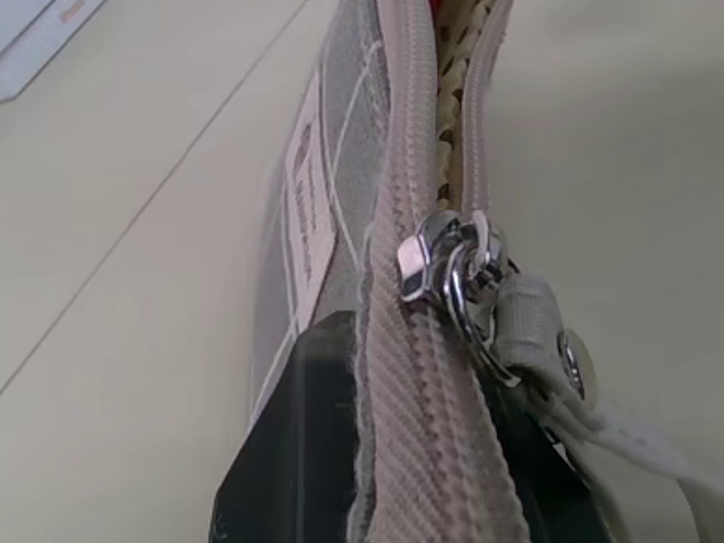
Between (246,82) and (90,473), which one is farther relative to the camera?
(246,82)

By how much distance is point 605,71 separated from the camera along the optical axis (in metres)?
0.23

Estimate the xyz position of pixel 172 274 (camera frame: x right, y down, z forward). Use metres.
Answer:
(-0.069, 0.001, 0.265)

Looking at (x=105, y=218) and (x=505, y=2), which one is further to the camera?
(x=105, y=218)

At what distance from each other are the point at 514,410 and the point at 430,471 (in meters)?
0.01

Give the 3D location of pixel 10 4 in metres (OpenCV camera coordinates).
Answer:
(-0.246, -0.187, 0.495)

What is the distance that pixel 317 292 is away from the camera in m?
0.11

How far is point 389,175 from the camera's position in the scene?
88 millimetres

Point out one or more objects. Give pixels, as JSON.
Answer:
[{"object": "grey grid-lined fabric pouch", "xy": [352, 194]}]

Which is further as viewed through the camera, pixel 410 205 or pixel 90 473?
pixel 90 473

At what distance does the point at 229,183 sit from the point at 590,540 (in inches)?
9.66

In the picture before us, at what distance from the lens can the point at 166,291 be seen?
259 millimetres

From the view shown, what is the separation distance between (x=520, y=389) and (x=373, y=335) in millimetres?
15

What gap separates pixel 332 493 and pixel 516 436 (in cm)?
1.7

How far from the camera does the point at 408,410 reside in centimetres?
6.5

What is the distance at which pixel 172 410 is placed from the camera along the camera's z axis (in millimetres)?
214

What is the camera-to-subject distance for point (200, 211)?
0.29 metres

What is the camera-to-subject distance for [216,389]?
0.695 ft
